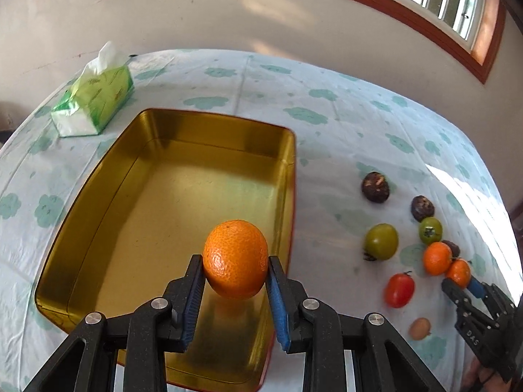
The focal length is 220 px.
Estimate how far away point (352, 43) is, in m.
0.505
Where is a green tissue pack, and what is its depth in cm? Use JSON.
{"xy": [87, 107], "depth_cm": 24.0}
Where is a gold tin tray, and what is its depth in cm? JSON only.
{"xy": [179, 172], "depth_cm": 23.9}
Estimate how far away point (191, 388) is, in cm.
9.5
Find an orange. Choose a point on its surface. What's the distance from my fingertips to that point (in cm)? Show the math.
Where the fingertips would meet: at (233, 261), depth ≈ 13.1 cm
Orange: at (236, 248), depth ≈ 10.1 cm
Forward = object depth - fingertip depth = 10.1 - 13.1 = -3.0 cm
Right of the fingertips ≈ 0.1 cm
Down from the fingertips ≈ -1.4 cm
Distance = √(forward² + right² + down²) = √((-3.0)² + 0.1² + (-1.4)²) = 3.3 cm
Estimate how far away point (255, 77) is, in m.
0.383
